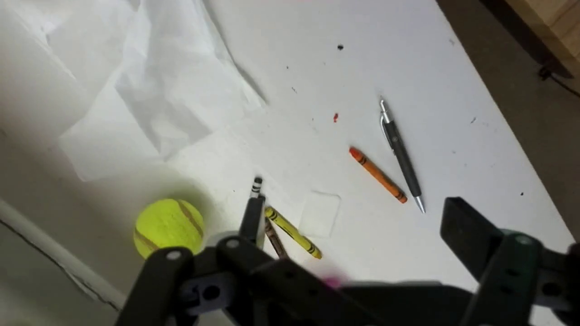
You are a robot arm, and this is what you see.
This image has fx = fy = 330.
Check whether the yellow crayon at pixel (293, 233) lies at a greater depth than the surface at (343, 36). Format: JSON
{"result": true}
Please compare the surface at (524, 285) and the surface at (562, 14) and say which is nearer to the camera. Format: JSON
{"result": "surface at (524, 285)"}
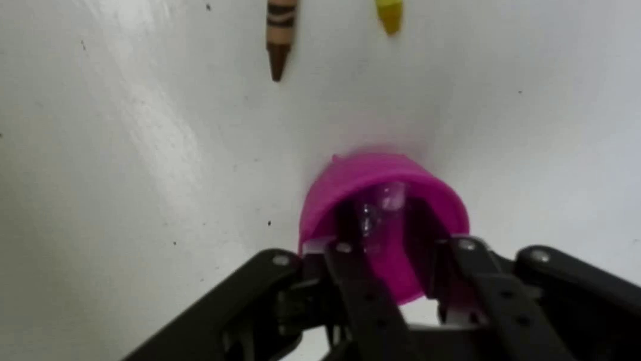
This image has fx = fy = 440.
Check whether the pink bowl at pixel (360, 176) lies at a greater depth than the brown crayon at pixel (281, 12). Format: JSON
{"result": true}
Please compare the tabletop at pixel (217, 161) and the surface at (541, 229) and say which is nearer to the camera. Format: JSON
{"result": "tabletop at pixel (217, 161)"}
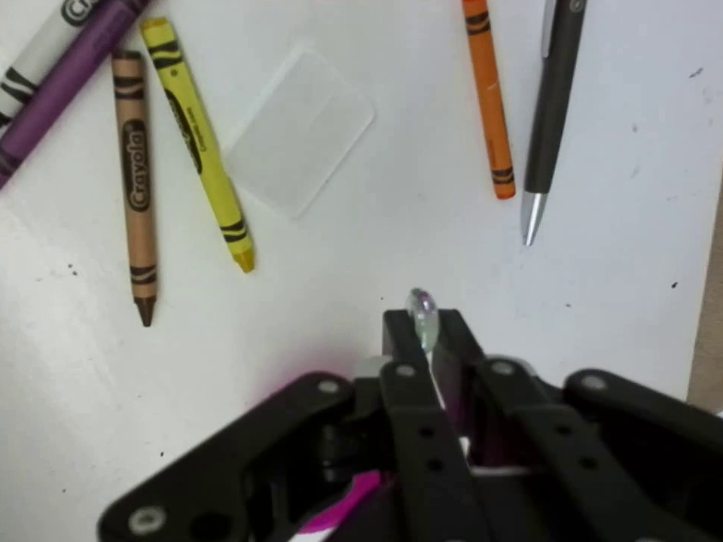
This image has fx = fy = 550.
Check whether the surface at (324, 467) lies at a greater depth than the surface at (198, 306). Format: JSON
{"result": false}
Please compare the orange crayon at pixel (488, 98) and the surface at (666, 189) and say which is nearer to the camera. Format: JSON
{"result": "orange crayon at pixel (488, 98)"}
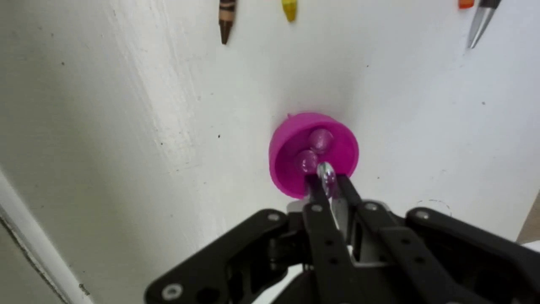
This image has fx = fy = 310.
Check whether the surface at (117, 228) lies at a greater depth than the surface at (305, 118). Format: JSON
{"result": true}
Please compare the surface at (508, 122) and the surface at (361, 35) and say which is nearer to the camera. Format: JSON
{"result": "surface at (361, 35)"}
